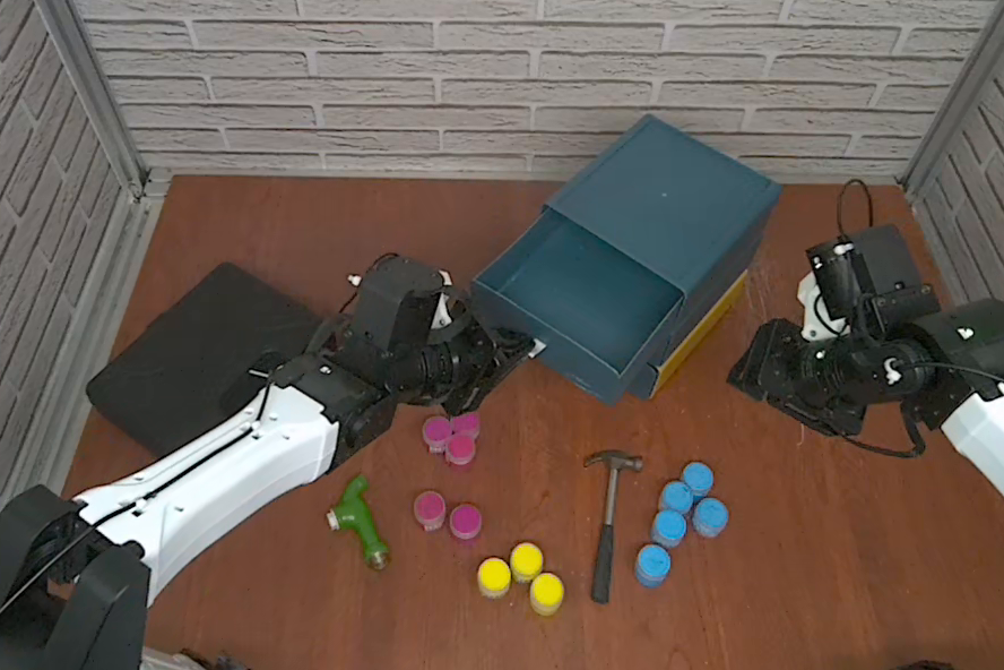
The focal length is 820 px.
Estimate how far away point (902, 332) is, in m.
0.535
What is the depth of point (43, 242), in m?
1.024
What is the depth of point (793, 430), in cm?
97.6
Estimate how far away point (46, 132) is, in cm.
103.3
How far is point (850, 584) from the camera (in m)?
0.864
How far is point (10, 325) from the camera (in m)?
0.958
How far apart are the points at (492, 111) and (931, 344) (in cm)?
76.4
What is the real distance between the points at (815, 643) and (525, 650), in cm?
29.5
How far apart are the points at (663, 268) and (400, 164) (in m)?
0.545
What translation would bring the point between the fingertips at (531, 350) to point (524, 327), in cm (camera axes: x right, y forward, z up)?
-0.8, -0.4, 2.3
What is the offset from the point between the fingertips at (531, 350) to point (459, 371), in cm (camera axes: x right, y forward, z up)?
-7.0, -9.8, -0.8
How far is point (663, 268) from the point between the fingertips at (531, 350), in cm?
15.9
